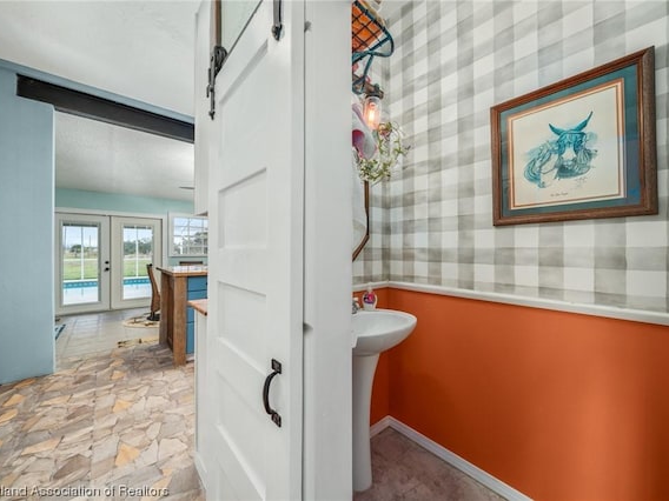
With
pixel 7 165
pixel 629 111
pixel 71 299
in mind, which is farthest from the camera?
pixel 71 299

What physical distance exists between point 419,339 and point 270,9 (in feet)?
5.60

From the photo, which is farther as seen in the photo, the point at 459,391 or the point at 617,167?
the point at 459,391

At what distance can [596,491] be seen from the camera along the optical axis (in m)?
1.12

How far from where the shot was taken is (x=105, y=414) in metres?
2.09

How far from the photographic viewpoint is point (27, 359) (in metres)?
2.56

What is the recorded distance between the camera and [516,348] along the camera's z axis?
1.34m

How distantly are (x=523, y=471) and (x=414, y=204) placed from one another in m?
1.49

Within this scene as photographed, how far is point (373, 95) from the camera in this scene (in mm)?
1512

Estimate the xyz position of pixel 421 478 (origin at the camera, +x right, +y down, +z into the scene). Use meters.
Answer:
(0.47, 1.23, 1.49)

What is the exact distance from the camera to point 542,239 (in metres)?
1.27

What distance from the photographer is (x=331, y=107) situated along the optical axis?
0.62m

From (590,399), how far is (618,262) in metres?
0.58

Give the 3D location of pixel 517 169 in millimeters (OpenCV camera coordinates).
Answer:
(900, -395, 1339)

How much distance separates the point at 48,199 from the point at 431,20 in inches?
137

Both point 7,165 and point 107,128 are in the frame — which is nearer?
point 7,165

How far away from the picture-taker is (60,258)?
223 inches

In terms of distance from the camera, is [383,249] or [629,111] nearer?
[629,111]

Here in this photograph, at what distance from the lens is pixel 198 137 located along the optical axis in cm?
146

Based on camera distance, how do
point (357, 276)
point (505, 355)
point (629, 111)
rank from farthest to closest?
point (357, 276), point (505, 355), point (629, 111)

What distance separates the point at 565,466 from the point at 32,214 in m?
4.13

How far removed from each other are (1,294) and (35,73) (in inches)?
75.6

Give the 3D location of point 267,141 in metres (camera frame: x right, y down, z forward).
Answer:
(-0.16, -0.26, 0.68)
